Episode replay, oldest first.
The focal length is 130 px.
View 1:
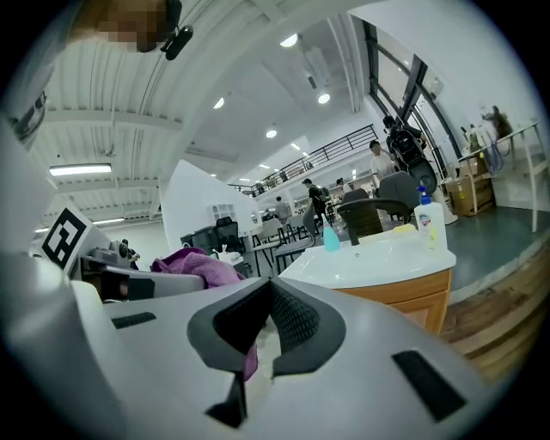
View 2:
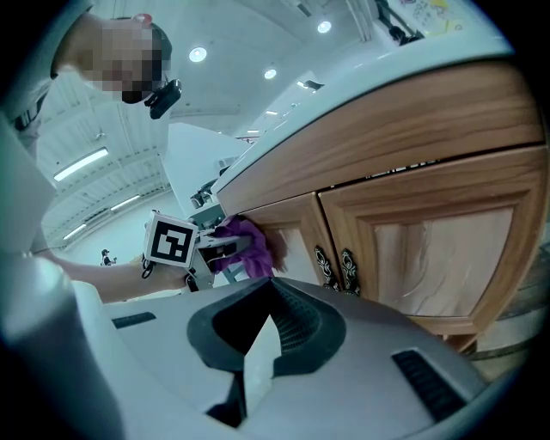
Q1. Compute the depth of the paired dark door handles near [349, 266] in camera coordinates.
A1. 0.16 m.

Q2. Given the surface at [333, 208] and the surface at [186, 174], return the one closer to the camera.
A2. The surface at [333, 208].

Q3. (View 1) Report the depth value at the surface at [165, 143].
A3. 1.65 m.

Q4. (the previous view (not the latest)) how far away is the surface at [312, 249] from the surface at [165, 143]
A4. 2.65 m.

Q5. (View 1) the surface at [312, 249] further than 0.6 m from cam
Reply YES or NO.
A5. YES.

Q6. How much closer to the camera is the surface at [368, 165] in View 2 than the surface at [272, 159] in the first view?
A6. 6.24 m.

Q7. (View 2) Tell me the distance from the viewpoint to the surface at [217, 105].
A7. 3.84 m.

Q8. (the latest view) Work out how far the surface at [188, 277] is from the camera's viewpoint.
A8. 0.19 m.

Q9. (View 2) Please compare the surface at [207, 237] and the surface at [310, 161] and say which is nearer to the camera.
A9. The surface at [310, 161].

